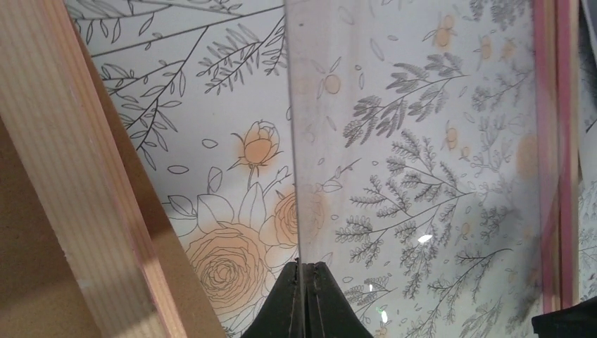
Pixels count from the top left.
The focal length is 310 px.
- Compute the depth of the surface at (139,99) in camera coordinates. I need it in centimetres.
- The surface at (139,99) lies at roughly 10.7 centimetres from the camera.
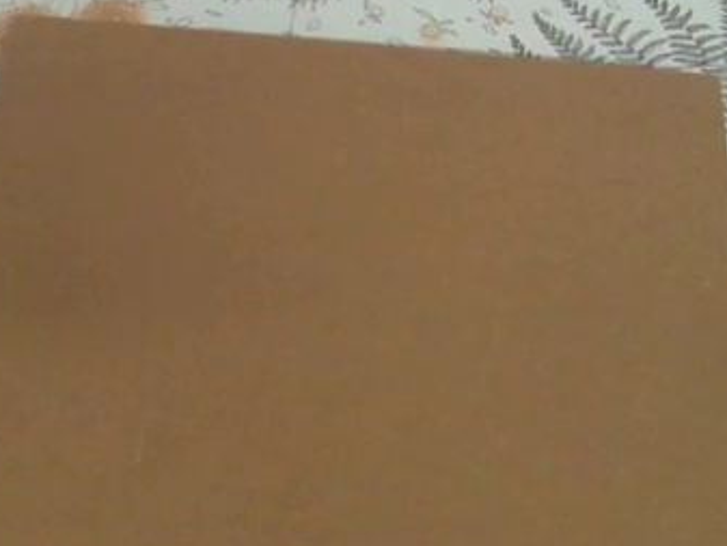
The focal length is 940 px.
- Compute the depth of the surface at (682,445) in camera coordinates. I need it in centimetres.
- The surface at (682,445) lies at roughly 36.8 centimetres from the camera.
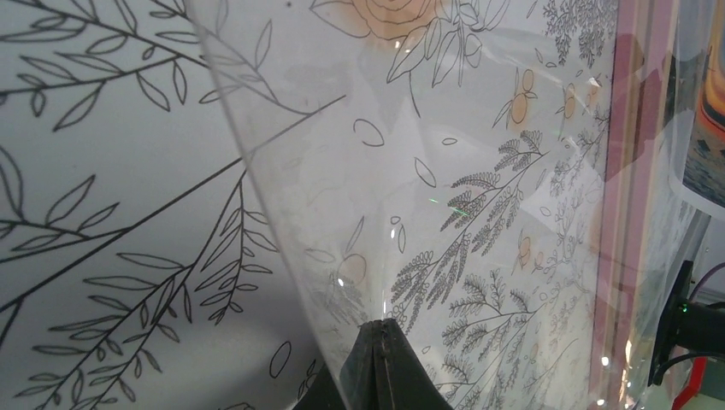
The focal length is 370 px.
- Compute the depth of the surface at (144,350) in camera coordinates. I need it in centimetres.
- The surface at (144,350) lies at roughly 6.3 centimetres from the camera.
